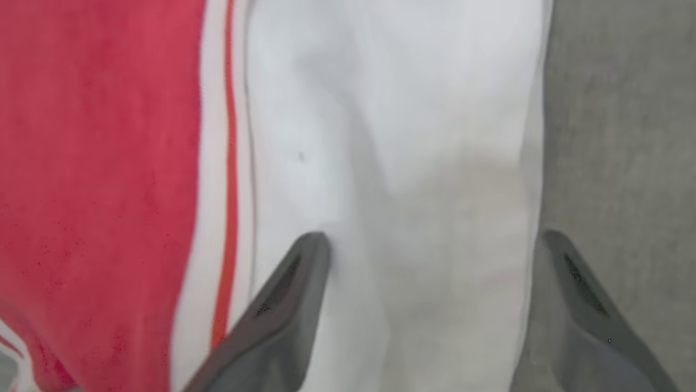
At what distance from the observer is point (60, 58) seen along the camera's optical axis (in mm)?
178

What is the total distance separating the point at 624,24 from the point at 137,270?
164 millimetres

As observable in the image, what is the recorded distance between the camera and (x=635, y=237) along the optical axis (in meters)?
0.119

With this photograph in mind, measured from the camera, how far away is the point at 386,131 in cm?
12.7

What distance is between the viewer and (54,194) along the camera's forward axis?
18.8 cm

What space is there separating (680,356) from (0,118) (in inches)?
8.92

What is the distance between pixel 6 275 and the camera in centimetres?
19.6

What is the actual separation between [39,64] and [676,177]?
0.659 ft

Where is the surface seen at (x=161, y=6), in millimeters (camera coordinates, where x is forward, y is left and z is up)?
(160, 57, 59)

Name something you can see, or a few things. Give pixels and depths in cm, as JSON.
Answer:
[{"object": "flat sleeve", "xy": [398, 99], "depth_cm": 13.0}]

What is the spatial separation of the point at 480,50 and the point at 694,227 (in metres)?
0.068

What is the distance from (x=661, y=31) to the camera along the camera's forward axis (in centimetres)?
11.1

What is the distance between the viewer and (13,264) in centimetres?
19.6

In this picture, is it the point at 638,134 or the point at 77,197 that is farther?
the point at 77,197

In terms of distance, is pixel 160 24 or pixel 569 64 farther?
pixel 160 24

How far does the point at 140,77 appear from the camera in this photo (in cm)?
16.8

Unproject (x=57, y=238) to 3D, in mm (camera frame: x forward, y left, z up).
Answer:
(191, 100, -15)
